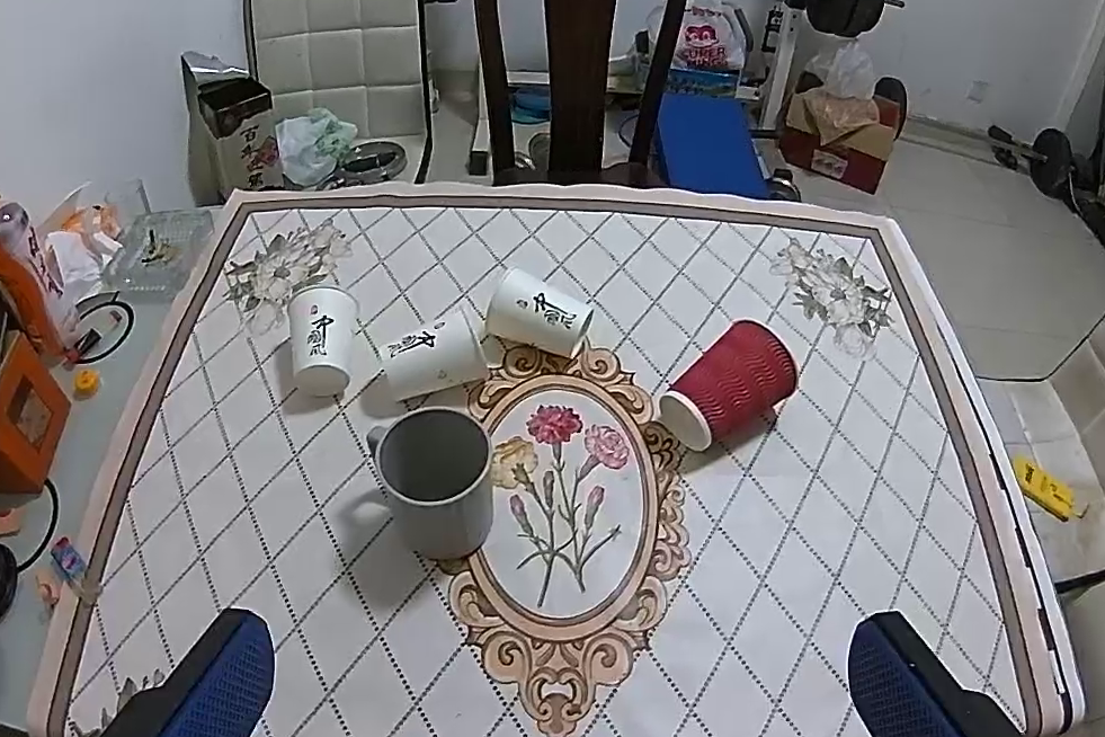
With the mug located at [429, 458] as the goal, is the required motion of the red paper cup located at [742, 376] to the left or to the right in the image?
left
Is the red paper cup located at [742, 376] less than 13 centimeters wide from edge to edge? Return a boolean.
true
